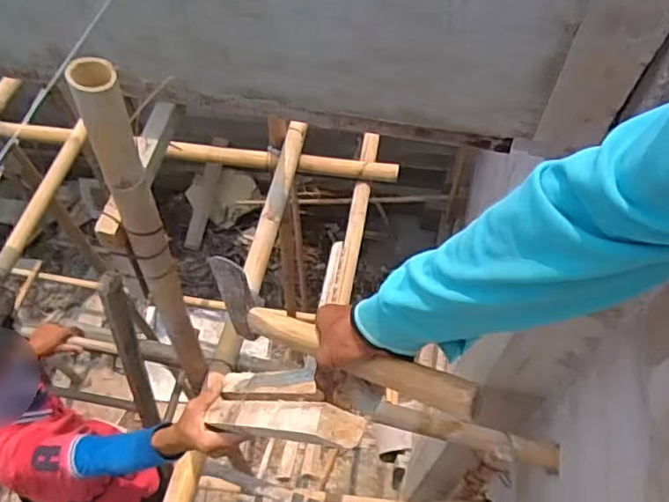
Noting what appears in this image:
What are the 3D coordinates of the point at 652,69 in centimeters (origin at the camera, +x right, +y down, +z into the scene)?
(43.7, -24.9, 80.7)

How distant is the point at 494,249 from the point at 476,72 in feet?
1.881

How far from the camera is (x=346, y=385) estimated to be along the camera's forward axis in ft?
2.082

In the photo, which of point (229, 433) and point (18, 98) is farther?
point (18, 98)

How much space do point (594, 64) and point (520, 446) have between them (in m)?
1.082

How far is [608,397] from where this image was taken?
126.3cm

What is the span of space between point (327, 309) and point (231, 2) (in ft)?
1.754

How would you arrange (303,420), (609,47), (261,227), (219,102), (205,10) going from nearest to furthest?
(303,420)
(609,47)
(205,10)
(219,102)
(261,227)

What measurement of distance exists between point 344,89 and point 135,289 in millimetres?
563

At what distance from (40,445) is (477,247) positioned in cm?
109.1

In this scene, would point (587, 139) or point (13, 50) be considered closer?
point (587, 139)

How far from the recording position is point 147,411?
176.7cm

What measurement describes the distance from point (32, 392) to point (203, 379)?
422 mm

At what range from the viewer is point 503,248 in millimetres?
421

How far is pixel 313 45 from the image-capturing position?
3.063ft

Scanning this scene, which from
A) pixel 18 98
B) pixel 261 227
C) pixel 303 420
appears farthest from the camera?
pixel 18 98

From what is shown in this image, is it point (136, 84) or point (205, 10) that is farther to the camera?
point (136, 84)

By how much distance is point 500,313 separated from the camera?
45.7 centimetres

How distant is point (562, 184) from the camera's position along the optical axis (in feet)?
1.227

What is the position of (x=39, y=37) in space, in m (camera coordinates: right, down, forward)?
(-0.538, -0.389, 1.072)

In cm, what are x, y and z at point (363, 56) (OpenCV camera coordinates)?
(4.6, -30.9, 93.6)

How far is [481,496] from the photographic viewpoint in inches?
79.57

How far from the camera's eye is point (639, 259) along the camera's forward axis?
13.86 inches
